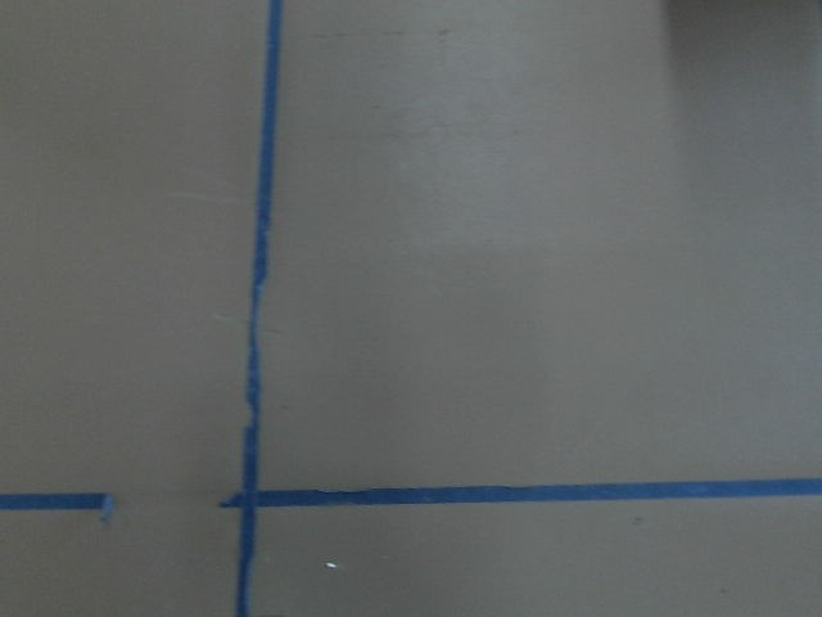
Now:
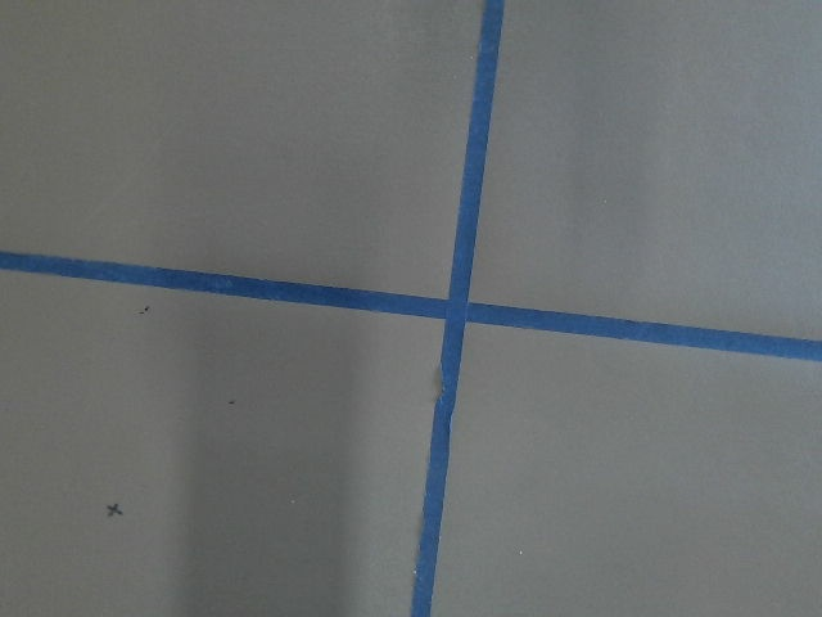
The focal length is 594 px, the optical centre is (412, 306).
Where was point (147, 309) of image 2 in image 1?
[638, 520]
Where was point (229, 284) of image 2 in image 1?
[702, 489]
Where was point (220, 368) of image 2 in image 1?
[709, 563]
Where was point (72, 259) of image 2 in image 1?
[569, 485]
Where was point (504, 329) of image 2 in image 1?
out of view
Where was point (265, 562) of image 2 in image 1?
out of view
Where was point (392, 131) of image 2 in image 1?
[804, 349]
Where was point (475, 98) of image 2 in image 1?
out of view
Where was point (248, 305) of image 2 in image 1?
[721, 504]
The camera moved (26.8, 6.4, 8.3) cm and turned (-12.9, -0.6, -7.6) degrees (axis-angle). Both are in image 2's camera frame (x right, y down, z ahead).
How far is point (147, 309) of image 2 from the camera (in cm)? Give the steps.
Match in image 1: (638, 520)
Lens distortion: small
With the camera's turn undone = (638, 520) rotated by (12.9, 0.6, 7.6) degrees = (612, 405)
Parallax in x = 612 − 147 = 465 px
Pixels from centre = 612 − 412 = 200 px
Depth = (focal length × move right − pixels from centre × move ahead) / parallax = (594 × 26.8 − 200 × 8.3) / 465 = (15919.2 − 1660) / 465 = 14259.2 / 465 = 30.7 cm
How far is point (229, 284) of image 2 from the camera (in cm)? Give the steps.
Match in image 1: (702, 489)
Lens distortion: small
With the camera's turn undone = (702, 489) rotated by (12.9, 0.6, 7.6) degrees = (678, 386)
Parallax in x = 678 − 229 = 449 px
Pixels from centre = 678 − 412 = 266 px
Depth = (focal length × move right − pixels from centre × move ahead) / parallax = (594 × 26.8 − 266 × 8.3) / 449 = (15919.2 − 2207.8) / 449 = 13711.4 / 449 = 30.5 cm
